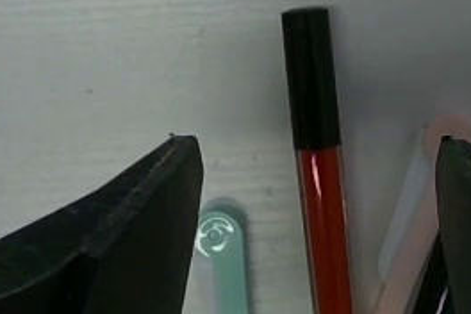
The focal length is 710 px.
If arms enter from the left and right edges of the photo and the nearer arm always does the grasp, should the right arm take the black cap located at x=311, y=79?
=> yes
Would a person facing the camera need to reach to their left to get the black cap located at x=311, y=79?
=> yes
